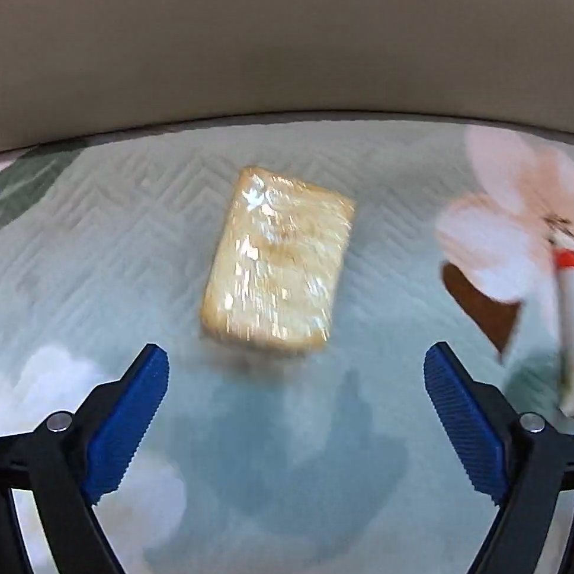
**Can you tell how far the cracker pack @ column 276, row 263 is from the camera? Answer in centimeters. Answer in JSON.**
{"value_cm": 15.3}

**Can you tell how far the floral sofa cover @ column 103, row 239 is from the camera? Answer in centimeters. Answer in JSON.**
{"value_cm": 17.8}

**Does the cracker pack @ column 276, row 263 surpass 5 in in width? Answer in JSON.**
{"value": false}

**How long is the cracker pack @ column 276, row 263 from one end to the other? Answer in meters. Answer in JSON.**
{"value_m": 0.076}

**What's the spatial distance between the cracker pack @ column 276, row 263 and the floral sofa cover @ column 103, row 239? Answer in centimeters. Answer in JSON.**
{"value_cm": 9.9}

